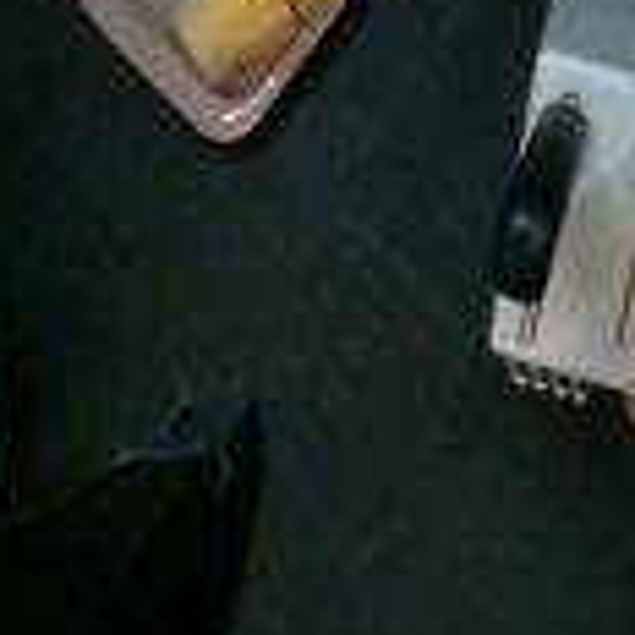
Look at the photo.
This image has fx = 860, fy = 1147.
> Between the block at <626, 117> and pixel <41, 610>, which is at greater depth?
The block at <626, 117>
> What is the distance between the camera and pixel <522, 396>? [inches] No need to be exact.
Roughly 13 in
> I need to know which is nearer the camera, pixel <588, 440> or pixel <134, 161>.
Pixel <588, 440>
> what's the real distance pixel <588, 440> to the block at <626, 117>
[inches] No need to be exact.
Roughly 5 in
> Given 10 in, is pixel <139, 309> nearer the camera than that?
No
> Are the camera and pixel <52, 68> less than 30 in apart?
Yes
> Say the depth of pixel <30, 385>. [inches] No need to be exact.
Roughly 15 in
